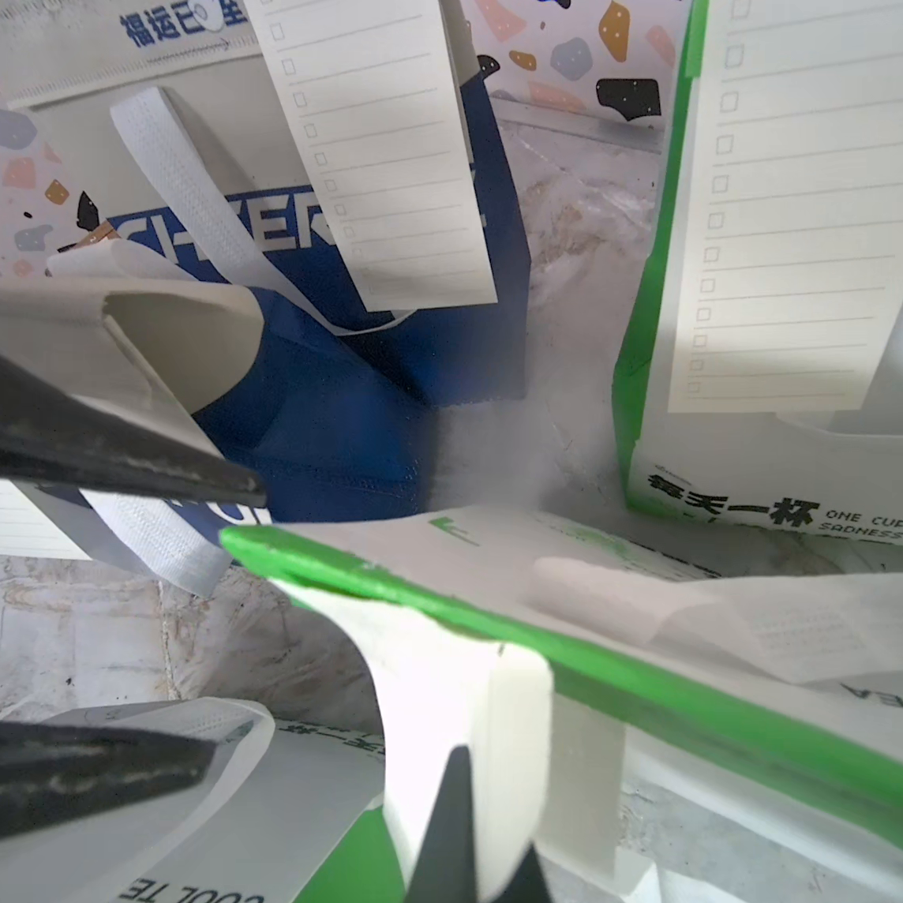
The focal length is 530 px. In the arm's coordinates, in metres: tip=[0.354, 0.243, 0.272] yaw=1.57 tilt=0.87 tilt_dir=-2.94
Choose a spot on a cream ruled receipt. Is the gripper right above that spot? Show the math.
Cream ruled receipt: at (832, 87)
Going straight down, the gripper lands at: (576, 722)
Gap right in the picture ≈ 0.094 m
Gap up in the picture ≈ 0.155 m
Picture right, in the arm's axes = (cos(yaw), sin(yaw)) = (cos(1.57), sin(1.57)) = (0.001, 1.000)
Picture up, in the arm's axes = (-sin(yaw), cos(yaw)) = (-1.000, 0.001)
Move = gap right × picture right + gap up × picture up = 0.094 × (0.001, 1.000) + 0.155 × (-1.000, 0.001) = (-0.155, 0.094) m
Target = tip + move = (0.354, 0.243) + (-0.155, 0.094) = (0.199, 0.337) m
Distance to move = √((-0.155)² + 0.094²) = 0.181 m
Lined up (within 0.02 m)? 0.181 ≥ 0.02, so no
